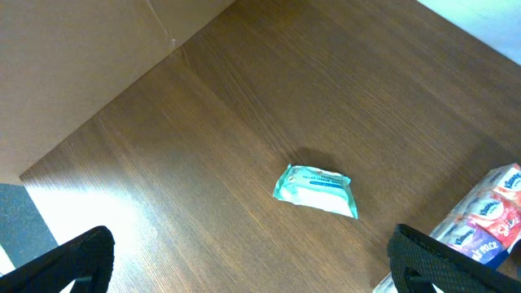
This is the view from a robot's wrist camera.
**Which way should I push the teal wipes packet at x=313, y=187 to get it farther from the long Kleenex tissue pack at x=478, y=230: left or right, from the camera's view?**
left

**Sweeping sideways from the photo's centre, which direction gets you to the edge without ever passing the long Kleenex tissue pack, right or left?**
left

